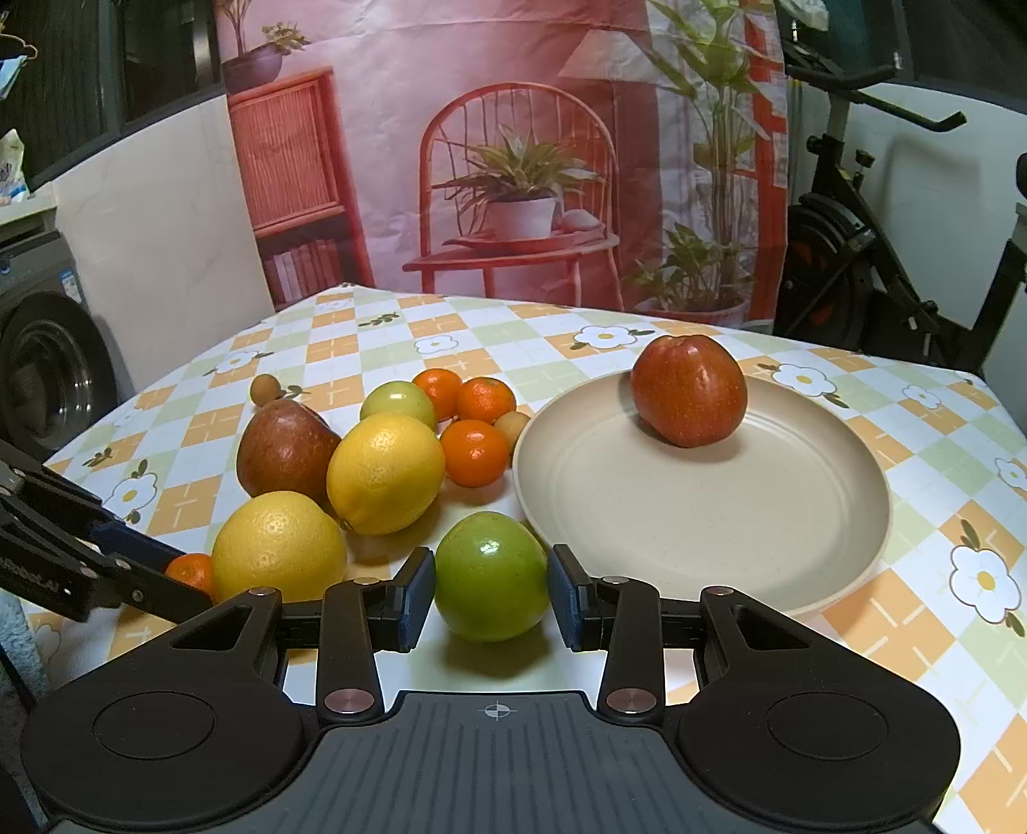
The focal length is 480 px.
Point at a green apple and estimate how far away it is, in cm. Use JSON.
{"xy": [490, 566], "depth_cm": 14.0}
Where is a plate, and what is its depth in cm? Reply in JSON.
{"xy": [778, 510], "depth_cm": 20.9}
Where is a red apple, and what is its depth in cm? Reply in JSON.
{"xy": [690, 392], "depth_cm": 23.8}
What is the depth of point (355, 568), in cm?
22.1
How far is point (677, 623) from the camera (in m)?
0.082
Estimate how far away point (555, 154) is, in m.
0.820
